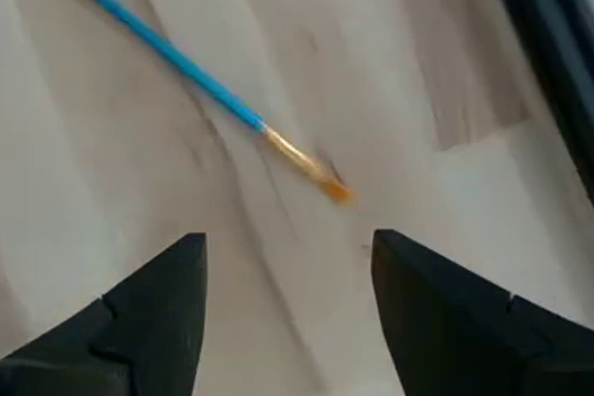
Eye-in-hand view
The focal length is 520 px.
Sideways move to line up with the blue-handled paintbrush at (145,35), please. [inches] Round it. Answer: Left 2 in.
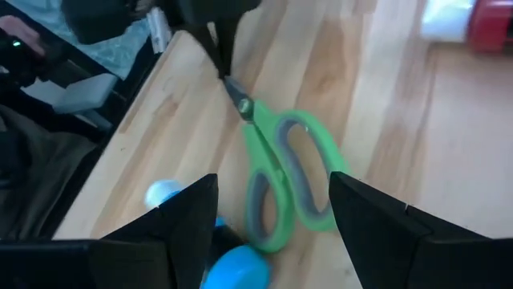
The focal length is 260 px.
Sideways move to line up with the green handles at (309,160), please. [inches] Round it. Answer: Right 1 in.
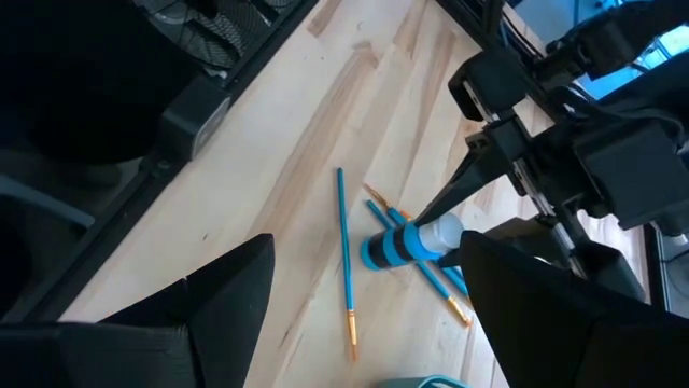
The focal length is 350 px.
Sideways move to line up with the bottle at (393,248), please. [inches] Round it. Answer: Right 1 in.
